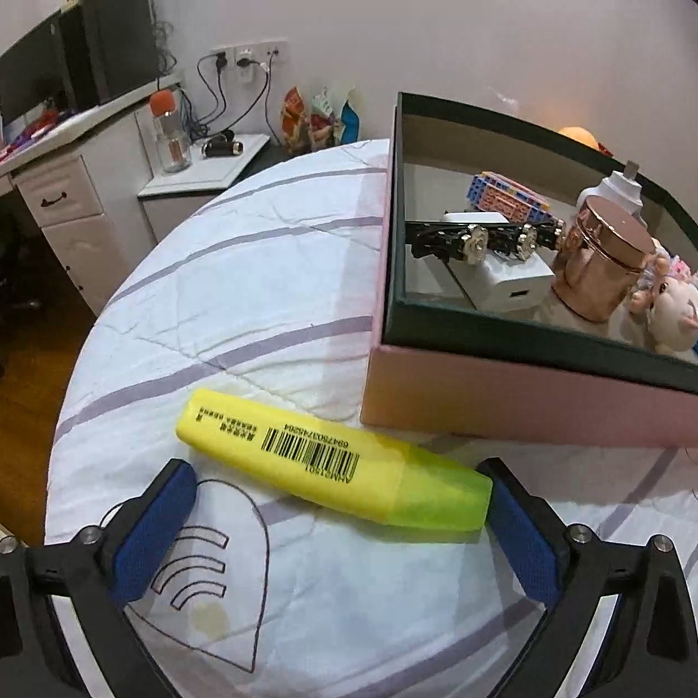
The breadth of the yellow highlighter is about 0.025 m.
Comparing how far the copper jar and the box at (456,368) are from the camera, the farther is the copper jar.
